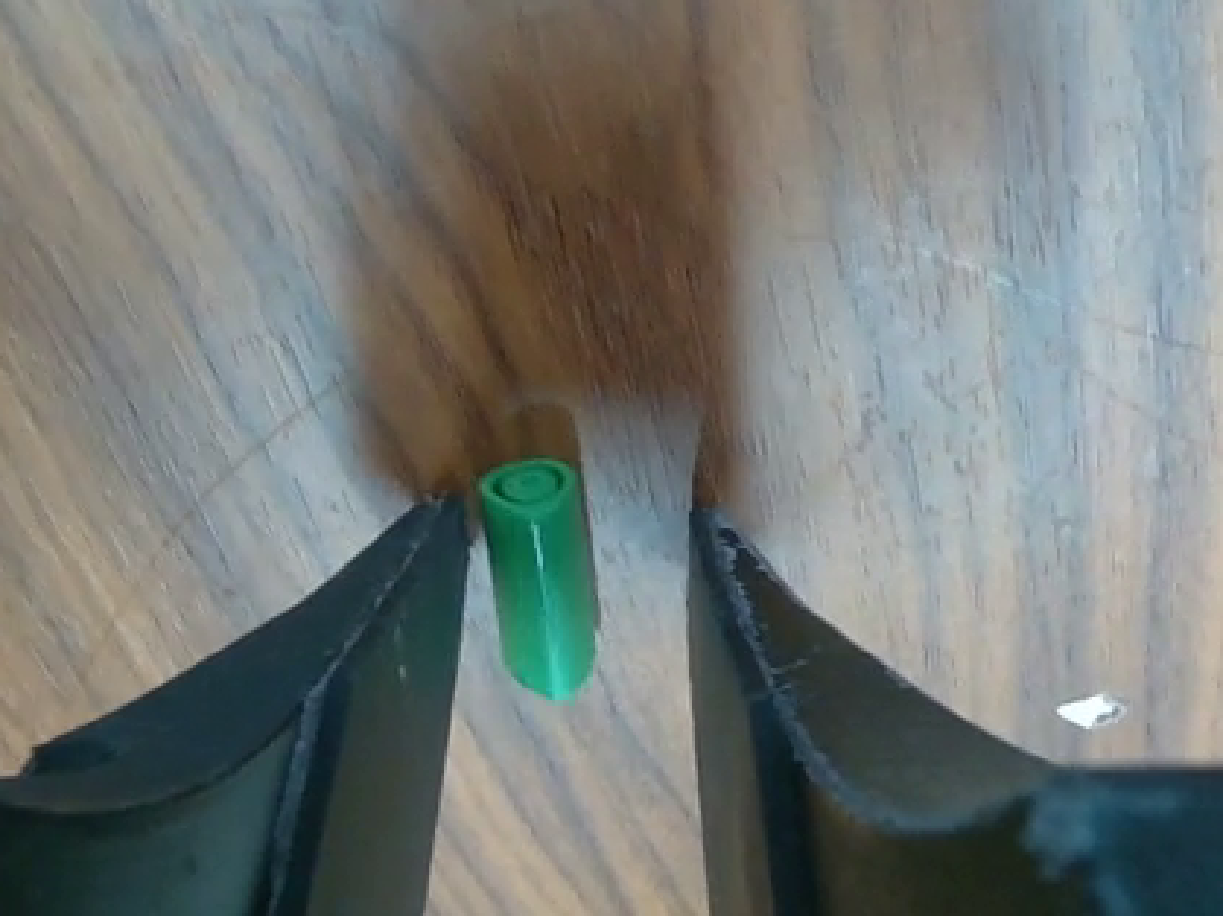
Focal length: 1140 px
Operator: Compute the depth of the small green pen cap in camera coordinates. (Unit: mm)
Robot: 142 millimetres.
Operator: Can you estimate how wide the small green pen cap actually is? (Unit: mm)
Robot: 13 millimetres.
